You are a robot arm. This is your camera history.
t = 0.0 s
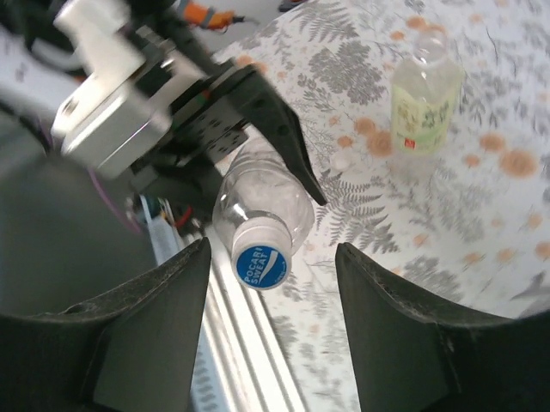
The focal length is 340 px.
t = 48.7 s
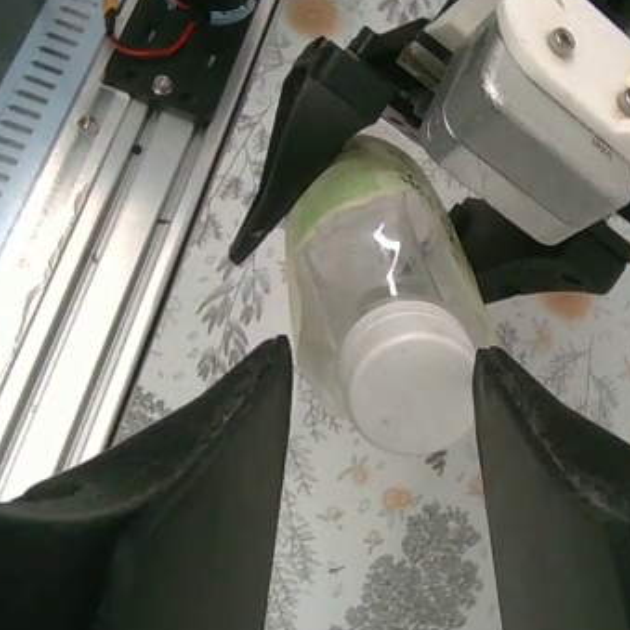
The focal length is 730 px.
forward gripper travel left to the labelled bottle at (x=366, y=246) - 4 cm
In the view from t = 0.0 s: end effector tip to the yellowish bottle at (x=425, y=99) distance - 25 cm
